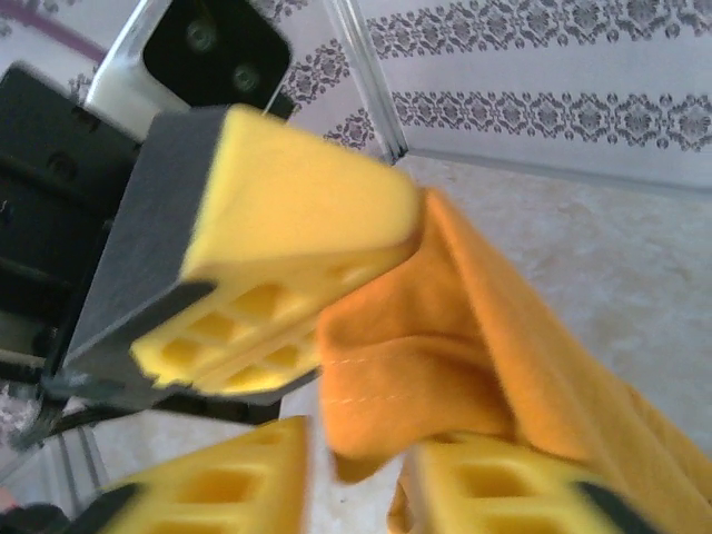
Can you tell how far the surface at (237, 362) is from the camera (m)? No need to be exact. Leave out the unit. 0.09
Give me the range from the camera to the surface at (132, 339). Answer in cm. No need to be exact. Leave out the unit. 8
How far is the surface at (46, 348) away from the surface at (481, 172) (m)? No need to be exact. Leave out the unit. 0.69
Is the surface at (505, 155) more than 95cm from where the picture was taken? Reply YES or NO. NO
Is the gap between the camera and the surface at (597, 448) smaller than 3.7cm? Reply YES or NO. NO
